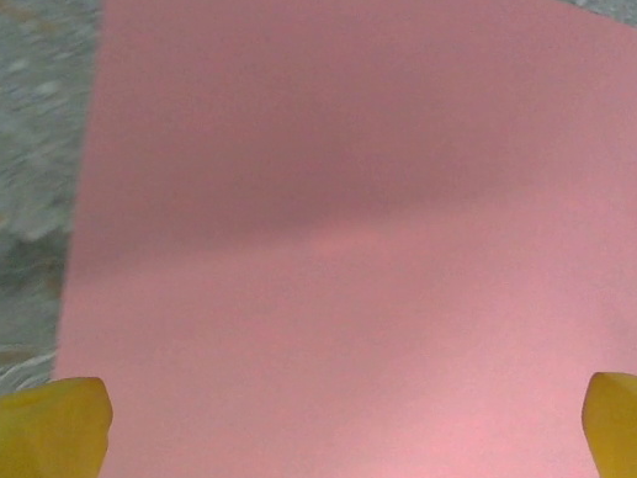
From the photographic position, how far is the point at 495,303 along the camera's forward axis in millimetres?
156

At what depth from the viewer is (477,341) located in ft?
0.52

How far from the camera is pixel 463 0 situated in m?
0.13

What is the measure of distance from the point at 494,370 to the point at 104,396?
0.12m

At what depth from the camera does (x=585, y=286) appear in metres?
0.16

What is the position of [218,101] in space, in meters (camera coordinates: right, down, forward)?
(-0.026, -0.036, 0.126)

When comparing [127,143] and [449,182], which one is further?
[449,182]

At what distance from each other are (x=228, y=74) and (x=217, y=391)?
0.09 m

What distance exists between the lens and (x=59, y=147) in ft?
0.39

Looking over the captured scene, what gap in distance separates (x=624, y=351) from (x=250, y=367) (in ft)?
0.44

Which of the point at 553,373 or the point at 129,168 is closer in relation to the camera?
the point at 129,168

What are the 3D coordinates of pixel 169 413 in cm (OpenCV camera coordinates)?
(-4.2, 4.9, 14.0)

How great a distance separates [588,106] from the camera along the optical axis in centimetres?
14.9

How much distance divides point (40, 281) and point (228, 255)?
47mm

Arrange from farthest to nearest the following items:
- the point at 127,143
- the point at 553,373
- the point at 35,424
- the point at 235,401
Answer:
1. the point at 553,373
2. the point at 235,401
3. the point at 127,143
4. the point at 35,424

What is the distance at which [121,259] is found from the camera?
0.422 feet

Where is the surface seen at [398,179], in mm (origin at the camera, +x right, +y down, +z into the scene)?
(23, -18, 140)

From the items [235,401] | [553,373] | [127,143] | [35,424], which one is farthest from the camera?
[553,373]

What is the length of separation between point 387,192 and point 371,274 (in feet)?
0.08

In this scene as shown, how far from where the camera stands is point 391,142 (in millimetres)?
138

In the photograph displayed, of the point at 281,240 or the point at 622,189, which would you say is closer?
the point at 281,240

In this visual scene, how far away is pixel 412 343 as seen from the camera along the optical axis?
152 mm
